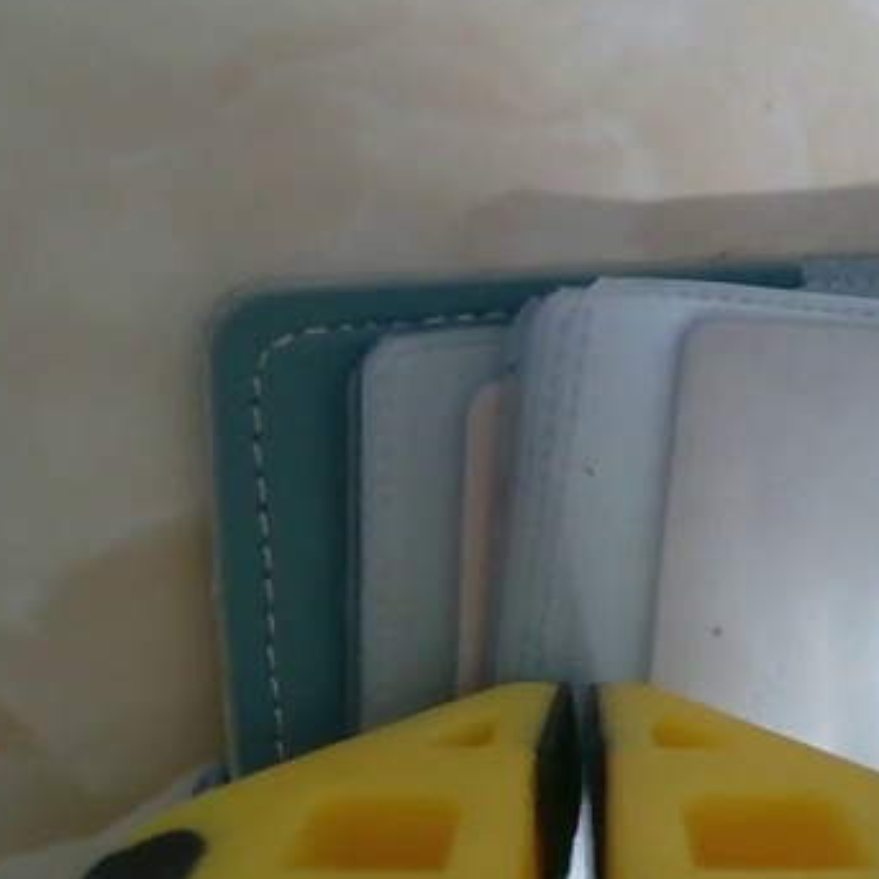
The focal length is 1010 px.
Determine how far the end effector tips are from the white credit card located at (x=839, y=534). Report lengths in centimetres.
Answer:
3.1 cm.
